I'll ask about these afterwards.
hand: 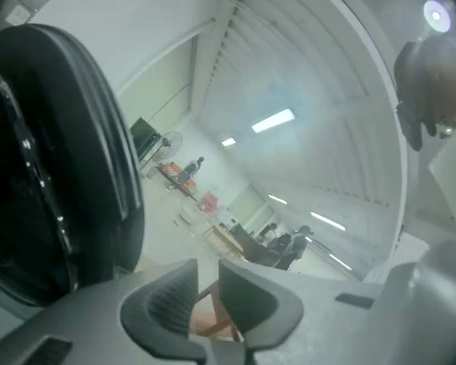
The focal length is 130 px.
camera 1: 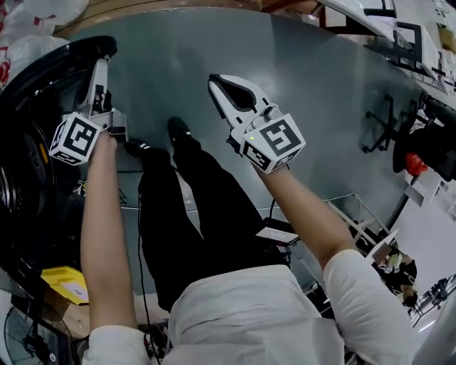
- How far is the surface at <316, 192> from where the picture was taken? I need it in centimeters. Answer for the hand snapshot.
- approximately 361cm
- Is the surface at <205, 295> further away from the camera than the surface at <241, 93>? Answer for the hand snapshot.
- no
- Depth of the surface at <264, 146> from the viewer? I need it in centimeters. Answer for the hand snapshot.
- approximately 392cm
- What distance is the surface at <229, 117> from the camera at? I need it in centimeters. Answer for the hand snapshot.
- approximately 402cm
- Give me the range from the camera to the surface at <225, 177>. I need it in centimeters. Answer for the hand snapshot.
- approximately 644cm
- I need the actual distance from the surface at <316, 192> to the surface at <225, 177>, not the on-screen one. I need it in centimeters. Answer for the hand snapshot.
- approximately 389cm
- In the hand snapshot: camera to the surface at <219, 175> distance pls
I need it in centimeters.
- approximately 634cm
